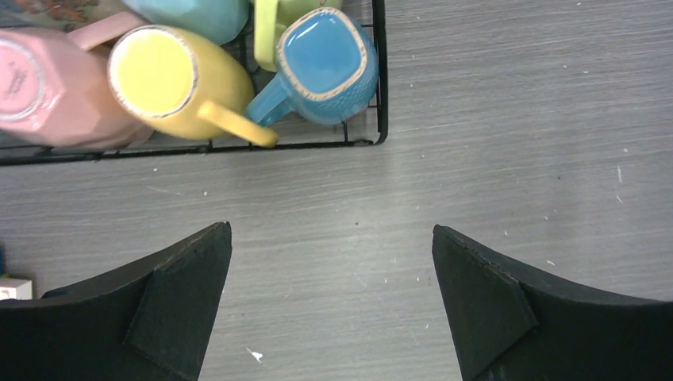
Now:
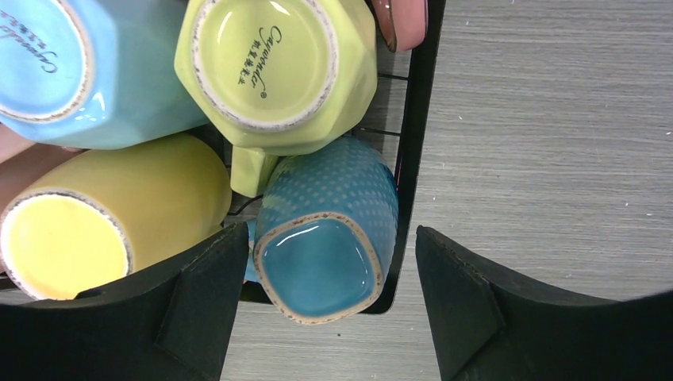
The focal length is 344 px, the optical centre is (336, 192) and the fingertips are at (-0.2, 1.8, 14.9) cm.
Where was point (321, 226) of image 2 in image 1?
[322, 21]
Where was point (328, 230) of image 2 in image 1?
[327, 25]
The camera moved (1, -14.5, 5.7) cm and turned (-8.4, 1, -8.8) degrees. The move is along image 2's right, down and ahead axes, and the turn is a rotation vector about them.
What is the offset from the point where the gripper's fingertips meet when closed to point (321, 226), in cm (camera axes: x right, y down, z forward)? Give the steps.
Same point in image 1: (322, 21)
Lens distortion: small
With the camera's turn undone = (322, 21) rotated by (8.4, -1, 8.8) degrees = (347, -48)
Disparity in y = -48 - 226 = -274 px
Pixels from centre = -48 - 192 = -240 px
Depth = (focal length * move down - pixels from centre * move ahead) / disparity = (344 * (-14.5) - (-240) * 5.7) / (-274) = (-4988 - (-1368)) / (-274) = -3620 / (-274) = 13.2 cm
Right of the camera = (x - centre x) * depth / focal length = (321 - 336) * 13.2 / 344 = -0.6 cm
Down from the camera = (y - centre y) * depth / focal length = (226 - 192) * 13.2 / 344 = 1.3 cm
Offset = (right, down, depth) - fingertips = (-0.6, 1.3, 13.2) - (-0.2, 1.8, 14.9) = (-0.4, -0.5, -1.7) cm
Between the fingers? maybe
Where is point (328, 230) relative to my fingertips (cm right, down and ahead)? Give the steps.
Same point in image 1: (327, 25)
Lens distortion: small
With the camera's turn undone = (327, 25) rotated by (8.4, -1, 8.8) degrees = (352, -42)
Disparity in y = -42 - 230 = -272 px
Pixels from centre = -42 - 192 = -234 px
Depth = (focal length * move down - pixels from centre * move ahead) / disparity = (344 * (-14.5) - (-234) * 5.7) / (-272) = (-4988 - (-1333.8)) / (-272) = -3654.2 / (-272) = 13.4 cm
Right of the camera = (x - centre x) * depth / focal length = (328 - 336) * 13.4 / 344 = -0.3 cm
Down from the camera = (y - centre y) * depth / focal length = (230 - 192) * 13.4 / 344 = 1.5 cm
Offset = (right, down, depth) - fingertips = (-0.3, 1.5, 13.4) - (-0.2, 1.8, 14.9) = (-0.1, -0.3, -1.5) cm
Between the fingers? maybe
